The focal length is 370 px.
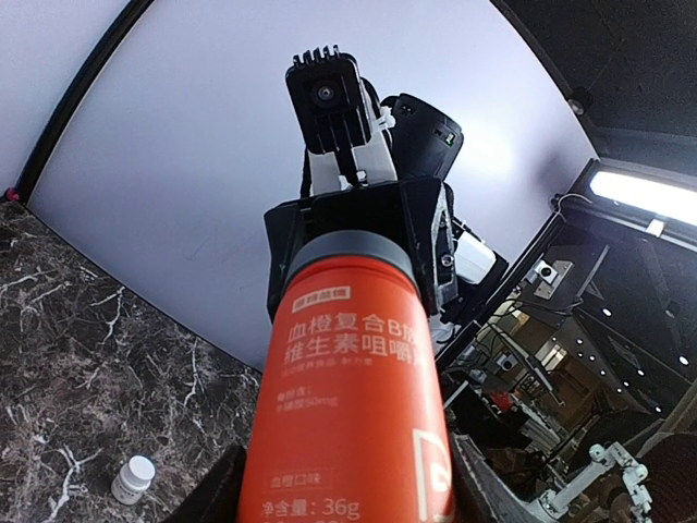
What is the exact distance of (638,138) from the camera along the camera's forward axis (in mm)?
2072

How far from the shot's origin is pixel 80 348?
42.6 centimetres

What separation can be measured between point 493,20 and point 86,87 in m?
0.862

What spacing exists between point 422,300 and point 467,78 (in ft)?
2.402

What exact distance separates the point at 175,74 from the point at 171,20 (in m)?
0.116

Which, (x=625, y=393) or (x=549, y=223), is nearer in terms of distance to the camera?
(x=549, y=223)

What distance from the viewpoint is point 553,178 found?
0.807 m

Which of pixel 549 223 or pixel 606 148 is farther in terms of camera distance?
pixel 606 148

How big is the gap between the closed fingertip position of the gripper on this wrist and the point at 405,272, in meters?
0.063

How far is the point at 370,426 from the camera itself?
0.240 ft

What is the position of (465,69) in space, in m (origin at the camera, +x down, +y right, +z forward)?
(-0.410, 0.267, 0.688)

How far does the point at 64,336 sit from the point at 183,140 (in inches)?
16.23

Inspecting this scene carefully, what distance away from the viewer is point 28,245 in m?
0.481

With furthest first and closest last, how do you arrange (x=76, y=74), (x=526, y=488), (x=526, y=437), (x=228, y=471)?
(x=526, y=437), (x=526, y=488), (x=76, y=74), (x=228, y=471)

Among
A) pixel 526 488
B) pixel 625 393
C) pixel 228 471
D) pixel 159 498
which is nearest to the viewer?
pixel 228 471

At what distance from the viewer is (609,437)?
2021 mm

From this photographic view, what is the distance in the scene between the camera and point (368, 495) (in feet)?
0.202

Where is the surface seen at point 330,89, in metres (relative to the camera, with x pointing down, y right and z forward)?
(-0.084, -0.004, 0.168)

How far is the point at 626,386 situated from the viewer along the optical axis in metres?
3.938

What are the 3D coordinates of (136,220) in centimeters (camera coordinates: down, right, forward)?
(-8.5, -40.5, 66.8)

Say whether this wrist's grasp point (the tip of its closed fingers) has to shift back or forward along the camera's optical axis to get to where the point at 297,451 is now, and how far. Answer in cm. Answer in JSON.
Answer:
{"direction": "back", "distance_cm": 2.2}

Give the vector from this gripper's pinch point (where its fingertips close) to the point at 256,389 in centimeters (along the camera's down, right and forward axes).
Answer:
(18.9, -16.2, 58.7)

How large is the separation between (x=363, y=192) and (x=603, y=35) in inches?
126.49

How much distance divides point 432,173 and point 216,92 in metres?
0.532

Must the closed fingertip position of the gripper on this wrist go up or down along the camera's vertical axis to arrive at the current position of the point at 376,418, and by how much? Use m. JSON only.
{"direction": "up", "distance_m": 0.021}

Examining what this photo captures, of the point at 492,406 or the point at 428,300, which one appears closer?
the point at 428,300

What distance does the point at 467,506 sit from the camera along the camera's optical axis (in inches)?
2.69
